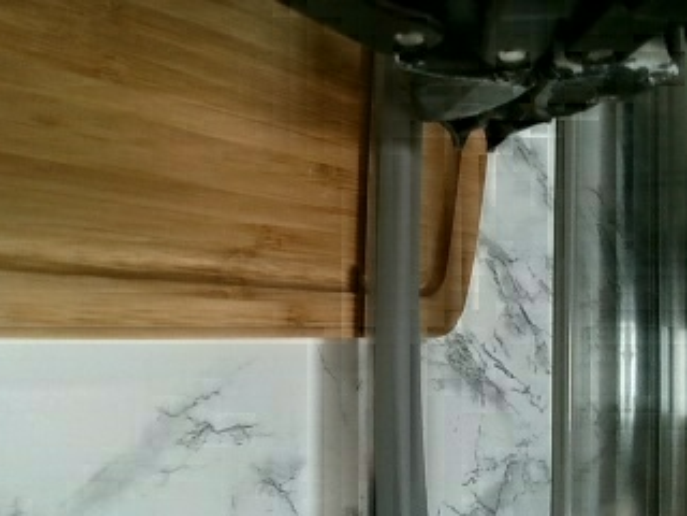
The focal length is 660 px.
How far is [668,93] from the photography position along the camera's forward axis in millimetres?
332

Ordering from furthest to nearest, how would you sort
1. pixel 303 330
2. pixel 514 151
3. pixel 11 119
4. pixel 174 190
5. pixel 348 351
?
pixel 514 151 → pixel 348 351 → pixel 303 330 → pixel 174 190 → pixel 11 119

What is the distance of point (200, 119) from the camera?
0.18m

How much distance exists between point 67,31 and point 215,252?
0.212 feet

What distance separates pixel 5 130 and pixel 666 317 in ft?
0.98

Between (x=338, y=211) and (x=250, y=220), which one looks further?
(x=338, y=211)

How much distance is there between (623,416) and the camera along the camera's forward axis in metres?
0.34

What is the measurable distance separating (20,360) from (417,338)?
11.0 centimetres

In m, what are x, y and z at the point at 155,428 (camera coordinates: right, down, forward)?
(-0.053, 0.048, 0.189)

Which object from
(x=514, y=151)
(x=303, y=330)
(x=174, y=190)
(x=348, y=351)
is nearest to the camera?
(x=174, y=190)

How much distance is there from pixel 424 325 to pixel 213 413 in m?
0.08

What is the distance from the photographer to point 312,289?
0.664 feet

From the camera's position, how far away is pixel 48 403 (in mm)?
170

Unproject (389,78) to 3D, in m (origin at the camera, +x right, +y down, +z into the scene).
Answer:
(0.015, -0.058, 0.212)

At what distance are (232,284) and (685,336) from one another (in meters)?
0.24

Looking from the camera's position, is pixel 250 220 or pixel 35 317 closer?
pixel 35 317

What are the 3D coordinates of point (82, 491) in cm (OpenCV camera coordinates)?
(-6.8, 6.1, 17.6)

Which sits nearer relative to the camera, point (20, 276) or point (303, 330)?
point (20, 276)

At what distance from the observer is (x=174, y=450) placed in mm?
193

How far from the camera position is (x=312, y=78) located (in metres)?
0.20

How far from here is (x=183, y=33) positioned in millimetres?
177

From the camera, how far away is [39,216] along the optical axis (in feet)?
0.50

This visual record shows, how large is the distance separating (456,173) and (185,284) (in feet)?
0.39
